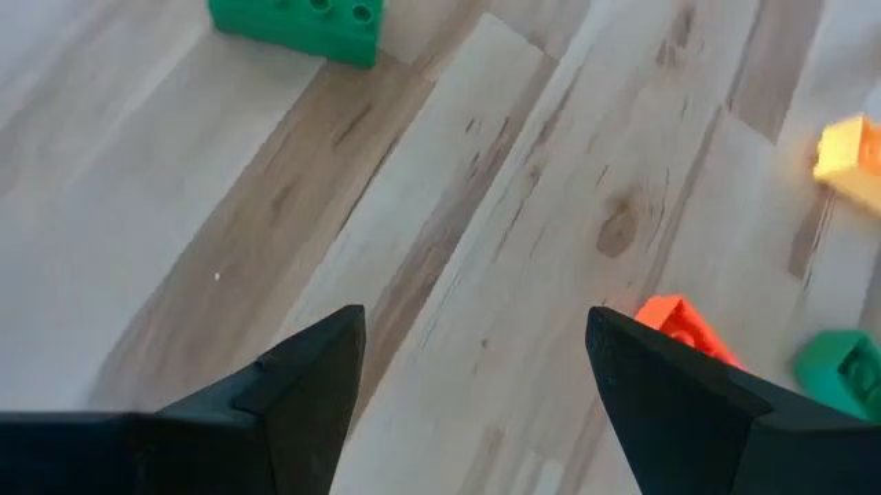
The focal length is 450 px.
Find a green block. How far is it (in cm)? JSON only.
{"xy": [328, 28], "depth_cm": 17.0}
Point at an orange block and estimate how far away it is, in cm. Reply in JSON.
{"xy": [668, 314], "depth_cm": 18.5}
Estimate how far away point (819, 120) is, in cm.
26.0
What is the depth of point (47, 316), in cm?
14.9
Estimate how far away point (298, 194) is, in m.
0.176
